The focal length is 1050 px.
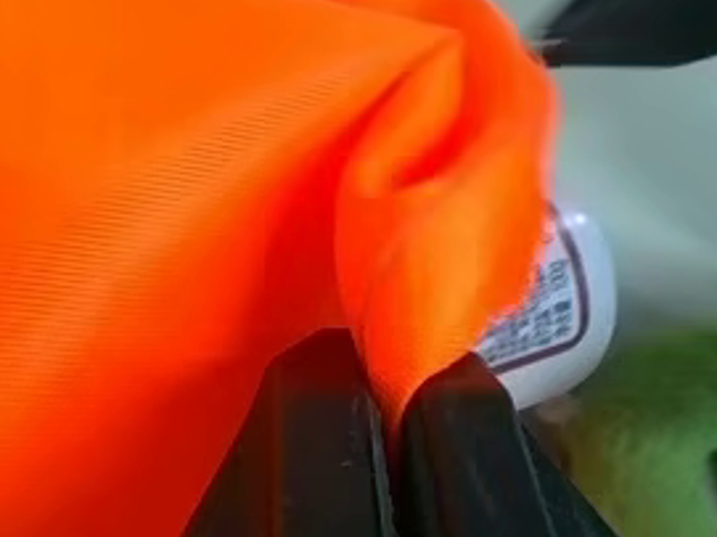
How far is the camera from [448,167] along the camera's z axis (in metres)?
0.096

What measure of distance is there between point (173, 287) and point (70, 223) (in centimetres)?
1.2

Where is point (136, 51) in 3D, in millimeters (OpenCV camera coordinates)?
(-24, -23, 110)

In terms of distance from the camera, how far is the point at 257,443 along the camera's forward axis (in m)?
0.074

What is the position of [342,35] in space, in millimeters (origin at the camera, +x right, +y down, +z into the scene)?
(-2, -24, 108)

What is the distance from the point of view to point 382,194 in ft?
0.305

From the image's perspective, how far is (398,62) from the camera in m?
0.106

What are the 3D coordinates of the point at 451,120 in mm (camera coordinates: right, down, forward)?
(9, -14, 102)

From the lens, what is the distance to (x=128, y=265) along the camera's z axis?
0.097m

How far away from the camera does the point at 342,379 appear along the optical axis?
0.080 meters

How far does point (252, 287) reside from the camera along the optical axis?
3.98 inches

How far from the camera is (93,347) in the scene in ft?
0.313

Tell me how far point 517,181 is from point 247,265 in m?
0.027

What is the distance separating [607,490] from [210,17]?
0.091 meters

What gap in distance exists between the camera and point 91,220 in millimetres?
98

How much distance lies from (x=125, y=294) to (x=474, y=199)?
0.033 metres

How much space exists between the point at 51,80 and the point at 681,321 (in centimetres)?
12.9

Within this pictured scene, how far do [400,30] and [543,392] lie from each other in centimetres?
7.8
